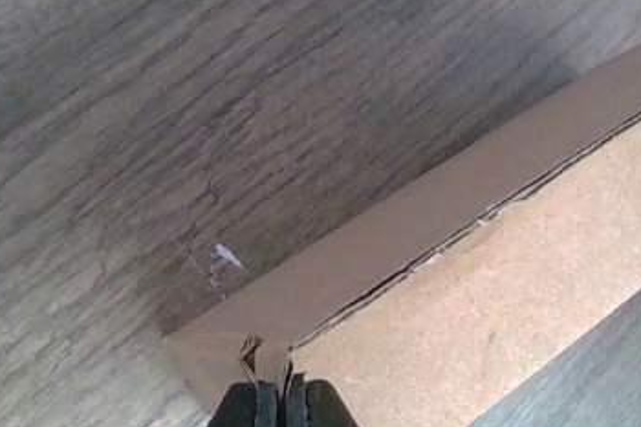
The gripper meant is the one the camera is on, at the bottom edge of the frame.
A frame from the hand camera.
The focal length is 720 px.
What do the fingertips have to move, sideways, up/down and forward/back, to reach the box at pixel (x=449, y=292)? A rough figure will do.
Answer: 0.03 m to the right, 0.00 m up, 0.03 m forward
